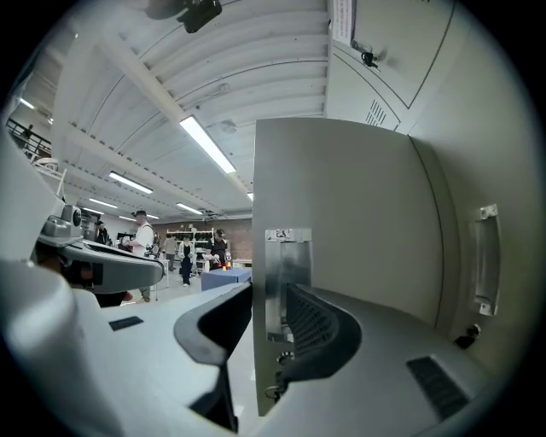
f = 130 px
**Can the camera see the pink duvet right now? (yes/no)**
no

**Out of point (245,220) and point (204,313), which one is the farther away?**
point (245,220)

